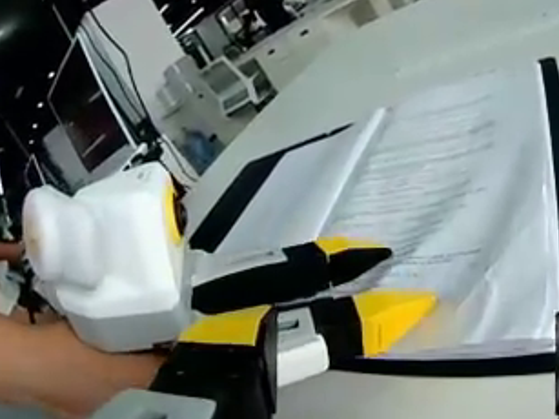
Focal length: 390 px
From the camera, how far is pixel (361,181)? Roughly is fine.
34 cm.
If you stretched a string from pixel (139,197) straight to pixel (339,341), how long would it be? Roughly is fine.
11 cm.
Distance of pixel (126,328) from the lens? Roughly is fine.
16 cm.
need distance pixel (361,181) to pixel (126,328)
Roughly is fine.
24 cm.
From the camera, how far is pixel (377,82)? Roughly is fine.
56 cm.
